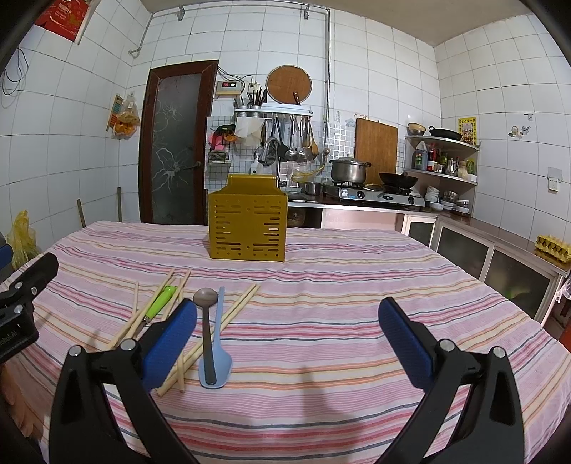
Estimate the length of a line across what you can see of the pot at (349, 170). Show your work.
Actual size ≈ 23.8 cm
Edges: (330, 170), (366, 173)
Size in pixels = √((366 - 330)² + (173 - 170)²) = 36 px
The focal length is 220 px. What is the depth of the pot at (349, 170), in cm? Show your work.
Depth = focal length × actual size / size in pixels = 220 × 23.8 / 36 = 145.4 cm
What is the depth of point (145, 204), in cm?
164.7
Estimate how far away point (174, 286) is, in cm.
30.3
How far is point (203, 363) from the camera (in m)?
0.176
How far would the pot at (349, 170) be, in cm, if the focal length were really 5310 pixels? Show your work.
Depth = focal length × actual size / size in pixels = 5310 × 23.8 / 36 = 3510.5 cm
